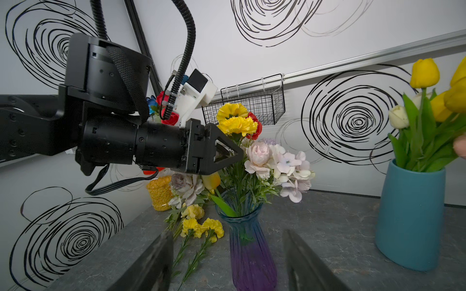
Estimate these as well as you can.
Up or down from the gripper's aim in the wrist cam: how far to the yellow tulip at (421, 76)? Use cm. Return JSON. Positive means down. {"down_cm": -6.1}
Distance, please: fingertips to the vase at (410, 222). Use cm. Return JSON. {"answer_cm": 44.3}
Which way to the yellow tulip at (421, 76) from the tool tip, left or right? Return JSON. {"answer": "right"}
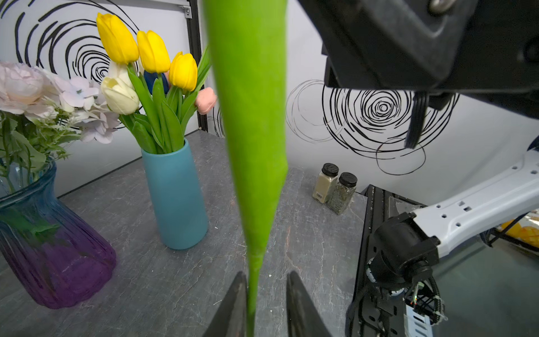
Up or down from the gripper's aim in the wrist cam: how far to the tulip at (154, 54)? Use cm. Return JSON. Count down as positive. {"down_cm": -10.3}
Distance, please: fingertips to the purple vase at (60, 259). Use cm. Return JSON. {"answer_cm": 35.9}
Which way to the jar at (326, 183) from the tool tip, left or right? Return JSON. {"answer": "right"}
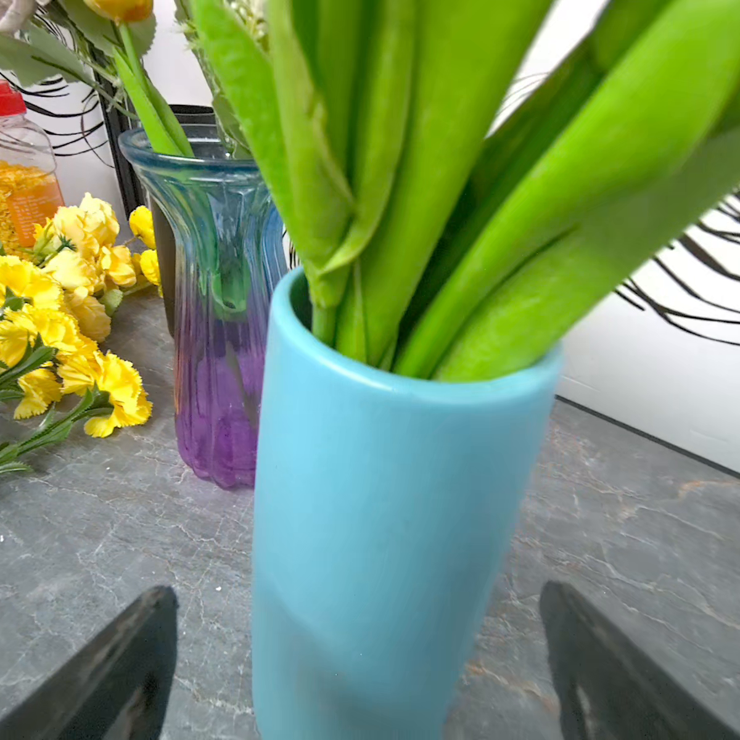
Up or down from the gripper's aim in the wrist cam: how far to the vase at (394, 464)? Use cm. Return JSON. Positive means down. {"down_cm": -3.4}
